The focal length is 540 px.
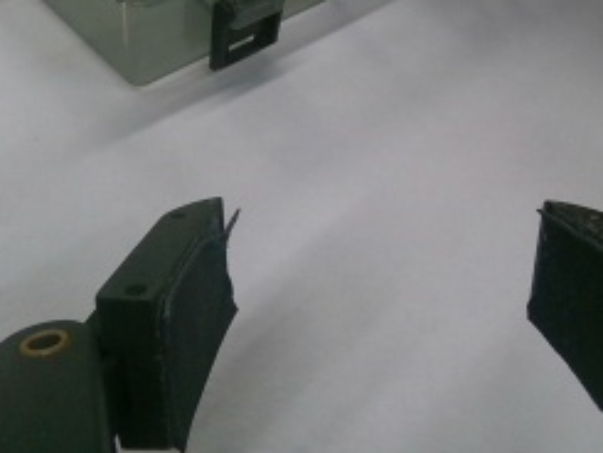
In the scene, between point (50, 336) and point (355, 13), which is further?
point (355, 13)

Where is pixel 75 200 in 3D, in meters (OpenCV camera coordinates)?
(-0.060, -0.007, 0.144)

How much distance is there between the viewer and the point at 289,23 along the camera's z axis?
202 mm

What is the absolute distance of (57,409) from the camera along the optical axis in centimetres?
5.8

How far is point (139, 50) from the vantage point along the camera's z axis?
0.155 m

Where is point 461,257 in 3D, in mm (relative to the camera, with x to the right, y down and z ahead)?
(50, 10, 163)

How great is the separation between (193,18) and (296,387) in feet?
0.356

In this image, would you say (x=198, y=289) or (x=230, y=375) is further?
(x=230, y=375)

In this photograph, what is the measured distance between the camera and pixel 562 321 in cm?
8.9

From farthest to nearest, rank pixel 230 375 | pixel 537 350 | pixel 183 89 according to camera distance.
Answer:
1. pixel 183 89
2. pixel 537 350
3. pixel 230 375

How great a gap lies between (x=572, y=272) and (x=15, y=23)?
0.573 ft

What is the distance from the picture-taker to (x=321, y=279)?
0.486ft

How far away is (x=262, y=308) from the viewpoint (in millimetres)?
140

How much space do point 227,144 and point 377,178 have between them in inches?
1.92

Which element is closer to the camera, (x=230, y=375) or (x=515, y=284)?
(x=230, y=375)

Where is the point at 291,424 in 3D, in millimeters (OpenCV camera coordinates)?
(-2, 47, 126)

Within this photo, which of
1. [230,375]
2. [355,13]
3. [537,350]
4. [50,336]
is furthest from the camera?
[355,13]

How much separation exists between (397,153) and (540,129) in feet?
0.220

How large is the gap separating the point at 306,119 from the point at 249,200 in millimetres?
39

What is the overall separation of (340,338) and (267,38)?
0.337 feet

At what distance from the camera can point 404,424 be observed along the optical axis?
0.132 meters

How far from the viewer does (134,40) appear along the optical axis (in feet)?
0.493

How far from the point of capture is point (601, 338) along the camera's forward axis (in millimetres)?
78
